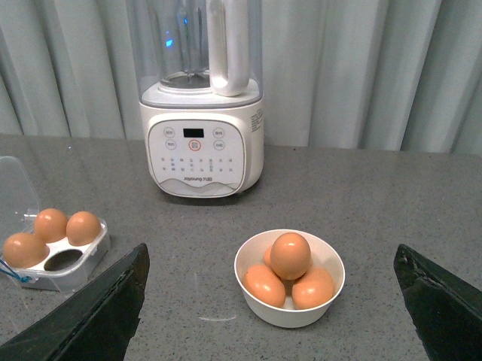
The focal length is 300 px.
### Does reaching the white bowl seen at (290, 313) mean moving the hand left or right?
right

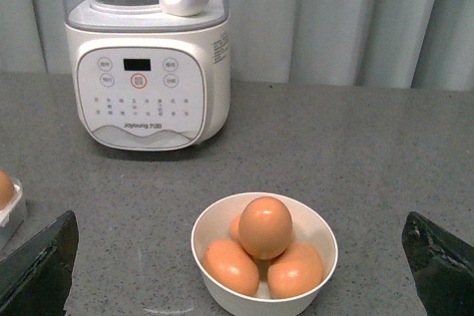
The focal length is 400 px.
### Does reaching the round white bowl seen at (264, 312) mean moving the hand left or right?
right

